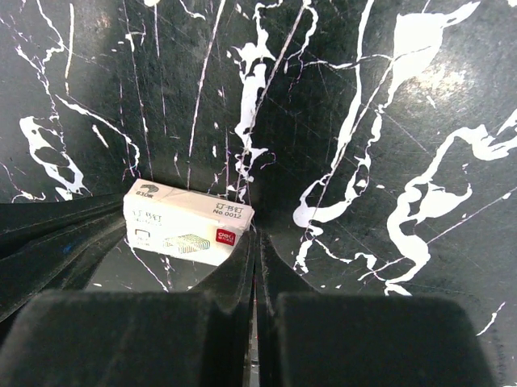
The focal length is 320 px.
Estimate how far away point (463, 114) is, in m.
0.099
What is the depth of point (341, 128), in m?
0.111
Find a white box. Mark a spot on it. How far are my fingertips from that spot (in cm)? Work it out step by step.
Where the fingertips would meet: pixel (255, 238), depth ~ 14.9 cm
White box: pixel (180, 223), depth ~ 13.5 cm
Forward = object depth - fingertip depth = 13.5 - 14.9 = -1.4 cm
Right of the fingertips ~ -3.2 cm
Down from the fingertips ~ -0.8 cm
Distance = sqrt(forward**2 + right**2 + down**2) = sqrt((-1.4)**2 + (-3.2)**2 + (-0.8)**2) = 3.6 cm
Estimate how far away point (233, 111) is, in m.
0.115
